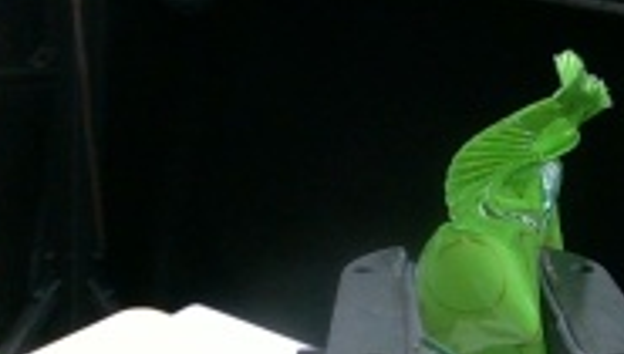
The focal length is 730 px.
Q: What's the depth of pixel [82, 150] in this frame?
1) 1.51 meters
2) 0.35 meters
3) 0.73 meters
4) 3.15 meters
A: 1
Q: What's the depth of pixel [109, 187] in this frame?
1) 2.96 meters
2) 1.60 meters
A: 2
Q: What's the depth of pixel [352, 1] in this frame?
1) 1.36 meters
2) 8.14 meters
3) 4.48 meters
4) 2.46 meters
A: 1
Q: What's the depth of pixel [618, 220] in this frame?
1) 0.73 meters
2) 1.17 meters
3) 1.89 meters
4) 0.45 meters
A: 2
Q: What's the depth of pixel [534, 123] in this frame?
1) 0.10 meters
2) 0.05 meters
3) 0.20 meters
4) 0.39 meters
A: 1
Q: What's the depth of pixel [52, 136] in this frame?
1) 1.50 meters
2) 0.75 meters
A: 1
Q: What's the camera depth reading for pixel [5, 123]?
1) 2.97 meters
2) 1.41 meters
3) 2.04 meters
A: 2
